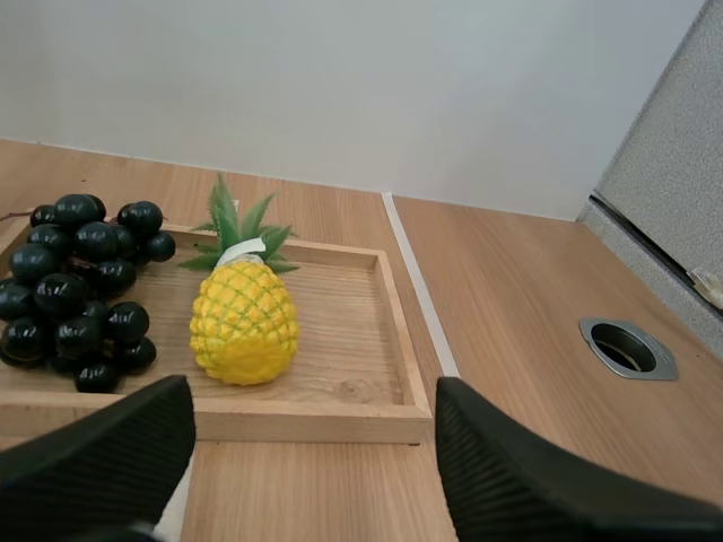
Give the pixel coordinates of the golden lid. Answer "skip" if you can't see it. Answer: skip
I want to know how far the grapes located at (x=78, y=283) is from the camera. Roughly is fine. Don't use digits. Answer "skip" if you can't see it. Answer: Twenty-two centimetres
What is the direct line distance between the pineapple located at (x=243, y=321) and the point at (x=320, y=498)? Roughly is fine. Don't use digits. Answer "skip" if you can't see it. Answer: Ten centimetres
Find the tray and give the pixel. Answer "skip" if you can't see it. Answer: (x=340, y=409)
